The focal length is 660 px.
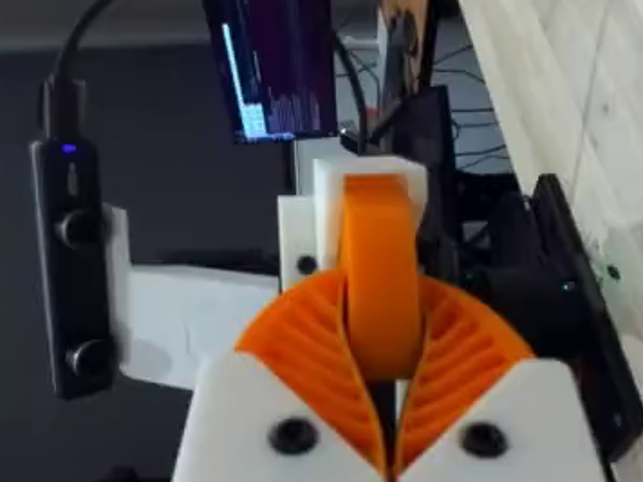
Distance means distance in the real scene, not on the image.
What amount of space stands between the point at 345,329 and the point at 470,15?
2.010 ft

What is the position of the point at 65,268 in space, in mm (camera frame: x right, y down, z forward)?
(-124, 14, 334)

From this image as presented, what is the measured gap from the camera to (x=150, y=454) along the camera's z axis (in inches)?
92.56

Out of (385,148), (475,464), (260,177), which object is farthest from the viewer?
(260,177)

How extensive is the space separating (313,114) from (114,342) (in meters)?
2.18

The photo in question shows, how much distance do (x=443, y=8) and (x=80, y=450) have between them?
1.89 meters

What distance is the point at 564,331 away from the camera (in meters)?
0.42

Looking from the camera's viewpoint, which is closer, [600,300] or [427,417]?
[427,417]

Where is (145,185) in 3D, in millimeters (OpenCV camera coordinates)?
(-866, -276, 3360)

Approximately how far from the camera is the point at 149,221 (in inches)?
126.63

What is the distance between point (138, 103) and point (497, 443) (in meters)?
3.84

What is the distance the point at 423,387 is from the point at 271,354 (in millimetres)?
38

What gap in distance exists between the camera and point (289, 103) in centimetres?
243.0

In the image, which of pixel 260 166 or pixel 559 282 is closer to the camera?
pixel 559 282

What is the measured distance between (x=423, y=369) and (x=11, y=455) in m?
2.54

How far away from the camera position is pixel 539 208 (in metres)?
0.49

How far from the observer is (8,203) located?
320.5 centimetres

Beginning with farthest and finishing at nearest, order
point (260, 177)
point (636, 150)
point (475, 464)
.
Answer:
point (260, 177) > point (636, 150) > point (475, 464)

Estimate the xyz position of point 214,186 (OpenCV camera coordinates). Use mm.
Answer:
(-528, -268, 3338)

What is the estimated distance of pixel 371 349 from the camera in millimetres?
169

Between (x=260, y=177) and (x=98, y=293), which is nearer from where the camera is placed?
(x=98, y=293)

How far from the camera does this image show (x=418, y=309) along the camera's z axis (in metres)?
0.17

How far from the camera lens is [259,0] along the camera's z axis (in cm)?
211.7
